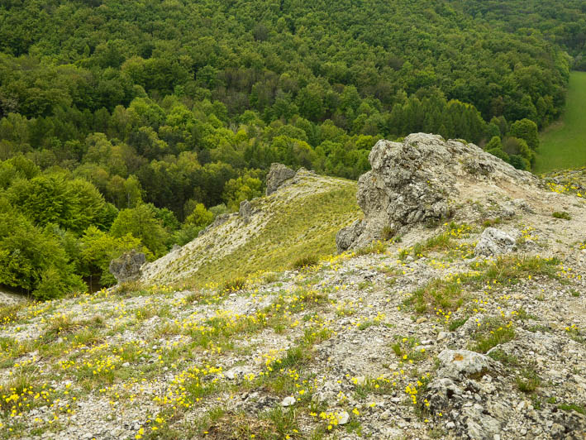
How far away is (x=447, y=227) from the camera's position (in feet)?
73.9

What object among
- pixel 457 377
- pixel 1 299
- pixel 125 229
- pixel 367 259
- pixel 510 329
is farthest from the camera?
pixel 125 229

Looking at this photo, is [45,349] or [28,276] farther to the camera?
[28,276]

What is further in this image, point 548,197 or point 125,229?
point 125,229

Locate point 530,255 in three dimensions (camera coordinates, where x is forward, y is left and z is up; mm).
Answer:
(17942, -10329, -1534)

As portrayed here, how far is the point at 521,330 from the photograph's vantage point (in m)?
12.8

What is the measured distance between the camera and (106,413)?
10.6 meters

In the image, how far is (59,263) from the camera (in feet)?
174

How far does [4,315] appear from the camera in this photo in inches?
693

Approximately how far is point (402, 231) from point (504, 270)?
8195 millimetres

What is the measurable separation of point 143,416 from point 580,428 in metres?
10.4

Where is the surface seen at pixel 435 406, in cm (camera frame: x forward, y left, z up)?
(1006, -352, -460)

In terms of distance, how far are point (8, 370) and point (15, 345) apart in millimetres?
1857

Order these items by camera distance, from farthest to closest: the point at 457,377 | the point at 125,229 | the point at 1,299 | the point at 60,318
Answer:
the point at 125,229 → the point at 1,299 → the point at 60,318 → the point at 457,377

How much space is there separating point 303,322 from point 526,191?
17950mm

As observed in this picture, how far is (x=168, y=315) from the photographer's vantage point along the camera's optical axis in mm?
16948

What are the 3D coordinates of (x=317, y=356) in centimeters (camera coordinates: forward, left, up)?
(1269, -77, -431)

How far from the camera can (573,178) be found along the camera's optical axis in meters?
33.7

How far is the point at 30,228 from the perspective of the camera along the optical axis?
52.0 m

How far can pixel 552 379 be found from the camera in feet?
35.1

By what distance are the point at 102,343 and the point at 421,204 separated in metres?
18.4

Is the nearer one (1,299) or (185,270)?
(1,299)

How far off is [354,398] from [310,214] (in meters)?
47.8
